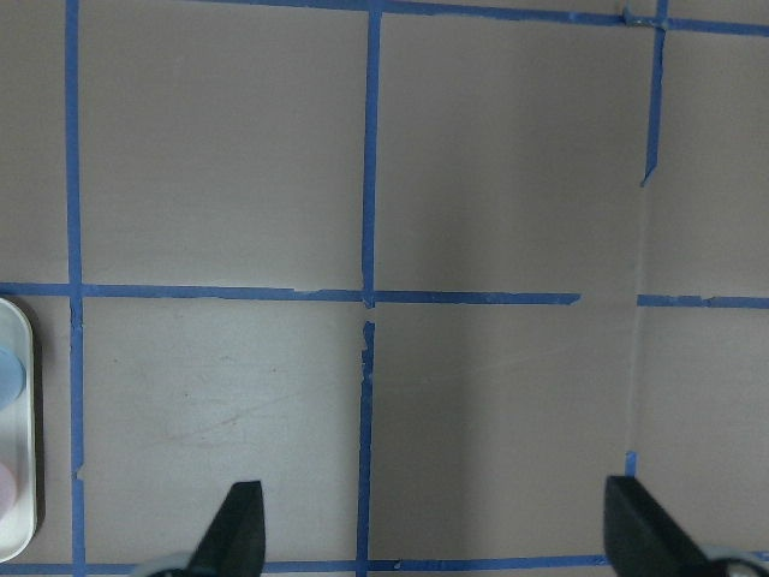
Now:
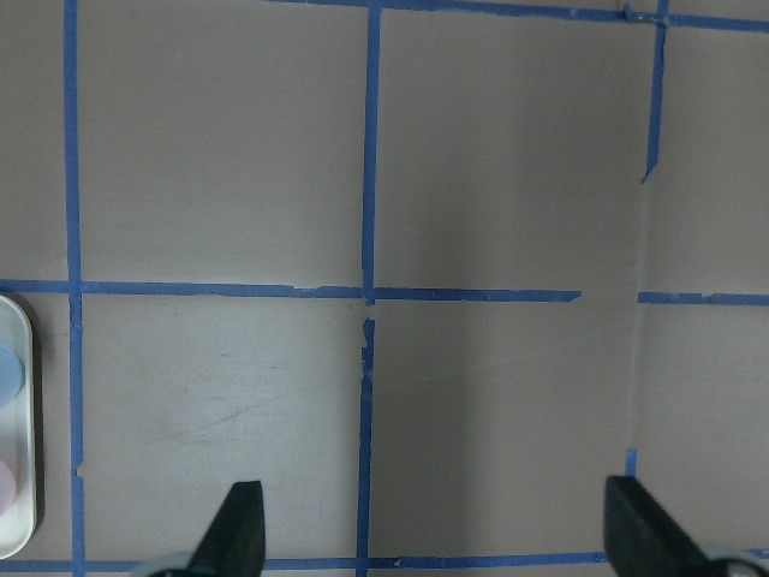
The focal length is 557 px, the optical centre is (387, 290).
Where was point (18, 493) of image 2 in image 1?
[19, 495]
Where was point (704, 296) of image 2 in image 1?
[703, 299]
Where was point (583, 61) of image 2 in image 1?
[582, 65]
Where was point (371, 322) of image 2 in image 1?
[371, 325]
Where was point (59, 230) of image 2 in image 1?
[60, 233]
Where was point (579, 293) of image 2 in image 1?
[579, 296]
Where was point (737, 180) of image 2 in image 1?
[735, 183]
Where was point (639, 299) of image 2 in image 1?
[639, 302]
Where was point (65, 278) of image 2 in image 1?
[66, 281]
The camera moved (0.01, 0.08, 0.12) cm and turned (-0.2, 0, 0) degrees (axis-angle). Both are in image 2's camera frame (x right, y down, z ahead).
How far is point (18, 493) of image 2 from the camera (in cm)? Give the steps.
Match in image 1: (19, 495)
Lens distortion: small
Corrected for the turn = (19, 495) rotated by (0.2, 0, 0) degrees = (19, 493)
Shift in x = 19 - 18 = 1 px, too small to triangulate
Depth ≈ 46.3 cm
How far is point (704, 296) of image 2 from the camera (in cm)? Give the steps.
Match in image 1: (703, 299)
Lens distortion: small
Corrected for the turn = (703, 299) rotated by (0.2, 0, 0) degrees = (703, 297)
Shift in x = 703 - 704 = -1 px, too small to triangulate
Depth ≈ 49.8 cm
